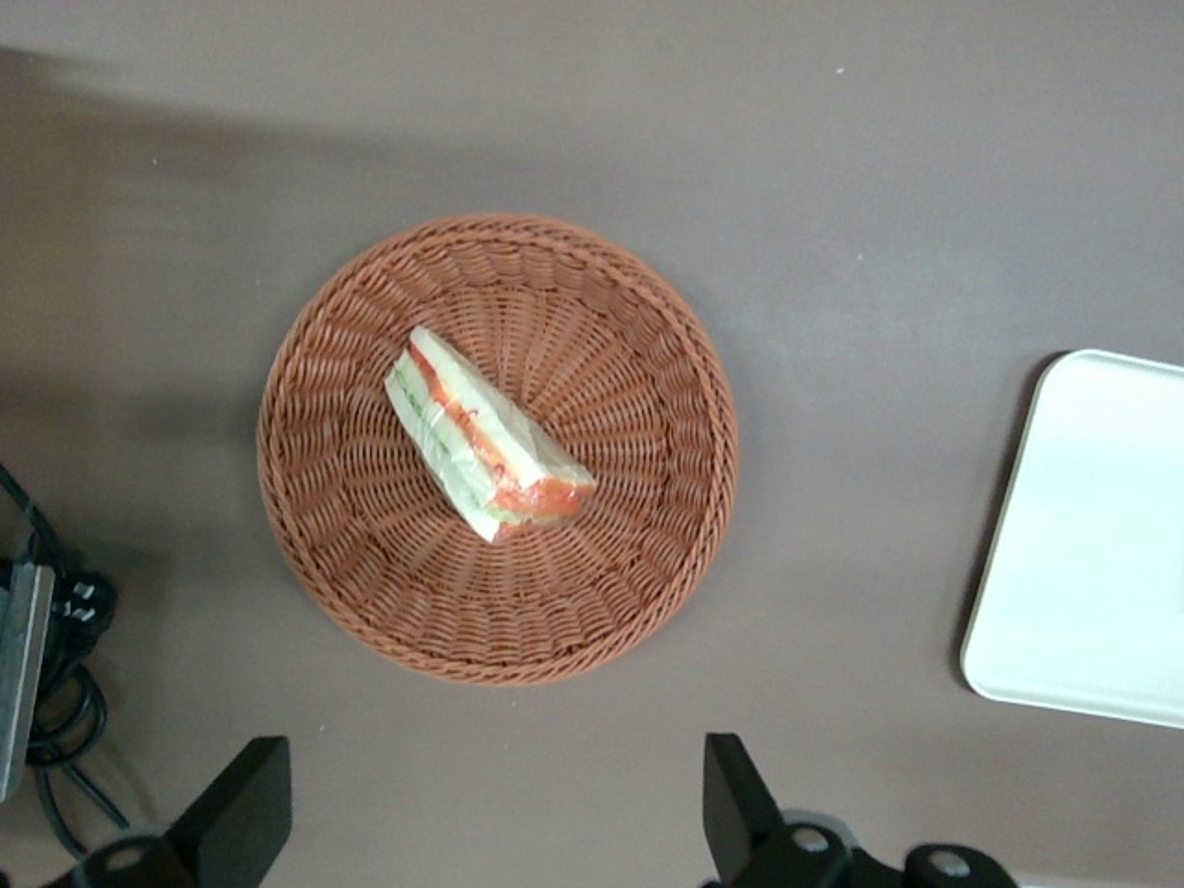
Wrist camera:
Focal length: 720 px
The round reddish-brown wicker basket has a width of 11.5 inches.
